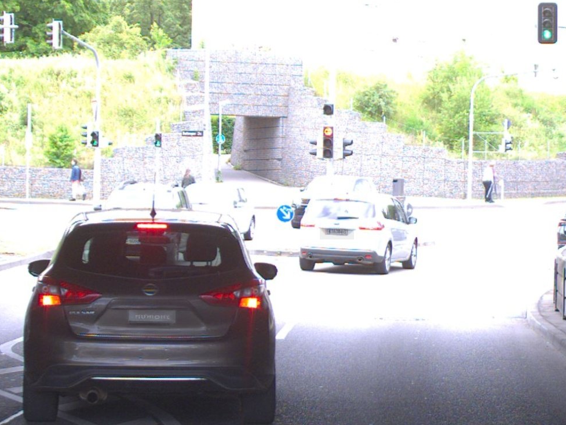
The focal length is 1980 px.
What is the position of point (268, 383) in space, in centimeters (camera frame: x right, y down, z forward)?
(-10, 112, 1303)

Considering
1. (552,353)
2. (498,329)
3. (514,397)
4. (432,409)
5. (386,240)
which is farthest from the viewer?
(386,240)

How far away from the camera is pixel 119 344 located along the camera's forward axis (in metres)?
13.0

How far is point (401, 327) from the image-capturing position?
26.4m

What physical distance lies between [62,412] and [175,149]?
212ft

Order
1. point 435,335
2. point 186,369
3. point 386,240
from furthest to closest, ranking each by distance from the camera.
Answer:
1. point 386,240
2. point 435,335
3. point 186,369

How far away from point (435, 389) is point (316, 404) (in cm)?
197

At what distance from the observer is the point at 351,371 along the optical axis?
19063 mm

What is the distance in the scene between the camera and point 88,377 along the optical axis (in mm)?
12903

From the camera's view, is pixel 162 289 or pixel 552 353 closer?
pixel 162 289

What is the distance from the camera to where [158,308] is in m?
13.0

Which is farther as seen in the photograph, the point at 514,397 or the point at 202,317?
the point at 514,397

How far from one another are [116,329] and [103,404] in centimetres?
56

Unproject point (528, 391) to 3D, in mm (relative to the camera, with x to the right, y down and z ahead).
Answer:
(2135, 1551, 17254)

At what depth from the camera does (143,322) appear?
12877mm

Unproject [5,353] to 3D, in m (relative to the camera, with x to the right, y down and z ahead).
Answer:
(-2.79, 1.41, 20.01)

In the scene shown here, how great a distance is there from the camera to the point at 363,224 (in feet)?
130

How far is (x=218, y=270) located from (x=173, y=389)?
0.91 meters

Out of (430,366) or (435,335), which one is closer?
(430,366)

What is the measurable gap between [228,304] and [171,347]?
1.64ft

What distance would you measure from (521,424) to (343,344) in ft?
27.5

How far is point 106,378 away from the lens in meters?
12.9

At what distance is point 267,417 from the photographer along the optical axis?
44.0 ft
